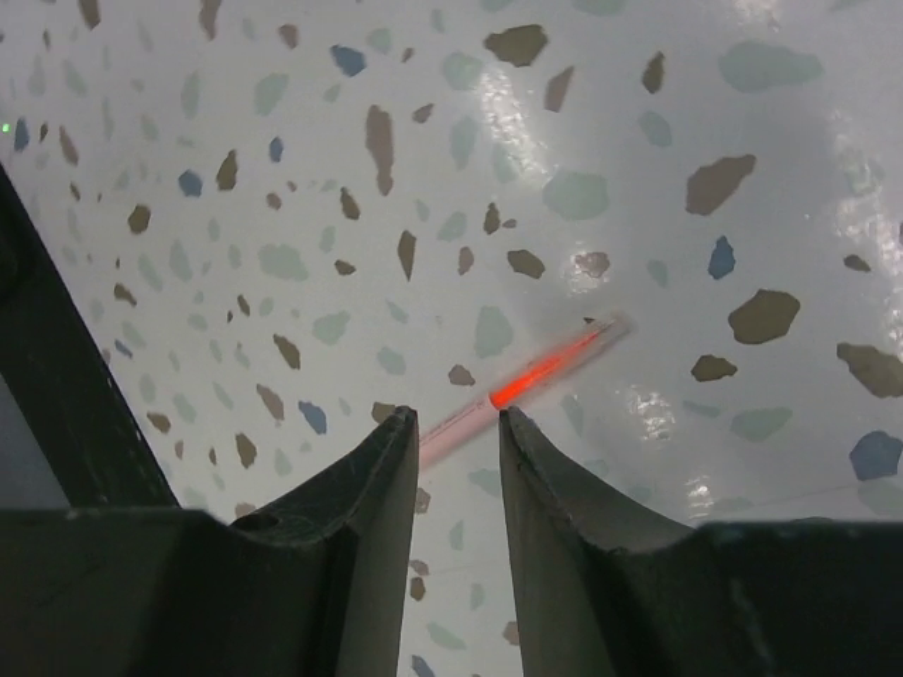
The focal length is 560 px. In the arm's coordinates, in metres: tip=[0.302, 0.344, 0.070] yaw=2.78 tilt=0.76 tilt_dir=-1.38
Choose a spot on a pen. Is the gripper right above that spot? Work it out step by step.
Pen: pixel (529, 375)
Spot straight below the gripper: (529, 362)
Offset right in the image: about 0.000 m
Offset up in the image: about -0.004 m
Image right, in the arm's axes = (cos(yaw), sin(yaw)) = (cos(2.78), sin(2.78)) = (-0.935, 0.354)
Image up, in the arm's axes = (-sin(yaw), cos(yaw)) = (-0.354, -0.935)
Move = offset right * image right + offset up * image up = 0.000 * (-0.935, 0.354) + (-0.004) * (-0.354, -0.935) = (0.001, 0.004) m
Goal = tip + move = (0.302, 0.344) + (0.001, 0.004) = (0.303, 0.348) m
Distance to move = sqrt(0.001^2 + 0.004^2) = 0.004 m
Lined up (within 0.02 m)? 0.004 < 0.02, so yes
